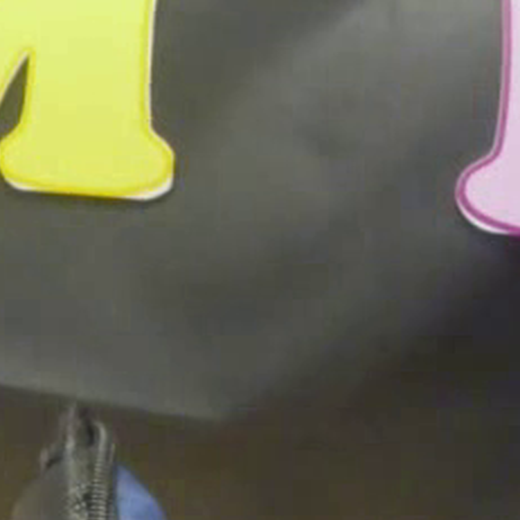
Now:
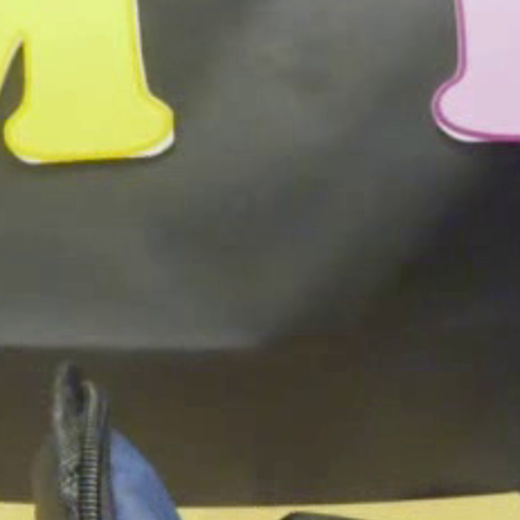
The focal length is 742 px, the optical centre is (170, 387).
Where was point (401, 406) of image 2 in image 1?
[370, 494]
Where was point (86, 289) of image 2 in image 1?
[58, 330]
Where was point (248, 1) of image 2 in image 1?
[276, 40]
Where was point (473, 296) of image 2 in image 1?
[466, 392]
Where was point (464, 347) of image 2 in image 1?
[447, 444]
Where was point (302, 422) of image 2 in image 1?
[263, 496]
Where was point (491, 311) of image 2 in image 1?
[483, 410]
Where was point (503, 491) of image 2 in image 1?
out of view
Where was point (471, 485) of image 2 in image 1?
out of view
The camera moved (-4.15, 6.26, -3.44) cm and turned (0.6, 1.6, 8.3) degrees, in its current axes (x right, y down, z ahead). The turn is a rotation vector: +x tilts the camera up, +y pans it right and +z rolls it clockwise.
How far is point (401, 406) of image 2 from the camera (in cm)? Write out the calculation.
In image 1: (370, 494)
Lens distortion: too large to triangulate
Depth by eye ≈ 61.8 cm
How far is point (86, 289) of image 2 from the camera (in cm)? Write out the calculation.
In image 1: (58, 330)
Lens distortion: too large to triangulate
Depth by eye ≈ 61.3 cm
